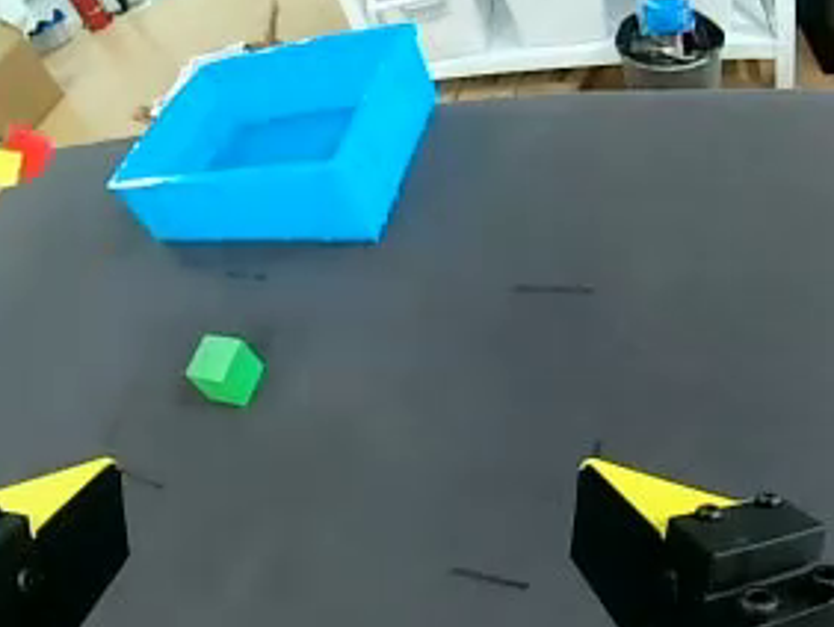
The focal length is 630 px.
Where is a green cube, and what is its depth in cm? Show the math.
Position in the image: (223, 365)
Edge pixels: (190, 358), (262, 382)
Size in pixels = √((262 − 190)² + (382 − 358)²) = 76 px
True size ≈ 4.6 cm
Distance from the camera = focal length × true size ÷ size in pixels = 630 × 4.6 ÷ 76 = 38.1 cm
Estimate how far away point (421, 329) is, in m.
0.354
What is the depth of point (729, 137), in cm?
35.9
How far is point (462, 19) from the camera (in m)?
1.541
